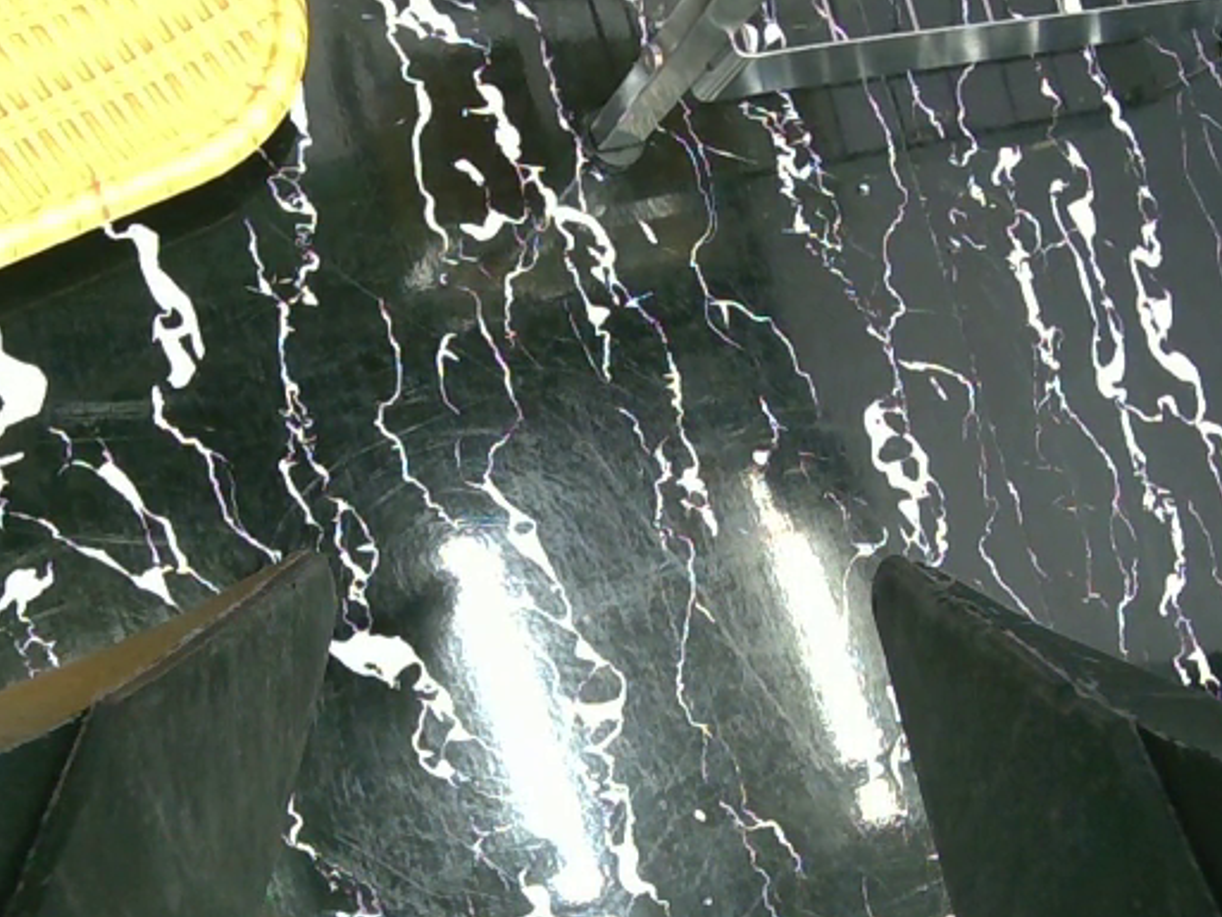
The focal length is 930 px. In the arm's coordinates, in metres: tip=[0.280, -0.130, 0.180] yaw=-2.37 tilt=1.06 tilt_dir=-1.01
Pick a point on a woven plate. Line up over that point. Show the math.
Woven plate: pixel (82, 46)
Going straight down, the gripper lands at: (433, 592)
Gap right in the image ≈ -0.116 m
Gap up in the image ≈ 0.162 m
Image right, in the arm's axes = (cos(yaw), sin(yaw)) = (cos(-2.37), sin(-2.37)) = (-0.717, -0.697)
Image up, in the arm's axes = (-sin(yaw), cos(yaw)) = (0.697, -0.717)
Move = gap right × image right + gap up × image up = -0.116 × (-0.717, -0.697) + 0.162 × (0.697, -0.717) = (0.196, -0.035) m
New position = tip + move = (0.280, -0.130) + (0.196, -0.035) = (0.476, -0.165) m
Distance to move = √(0.196² + (-0.035)²) = 0.199 m
Lined up before moving (within 0.02 m)? 0.199 ≥ 0.02, so no
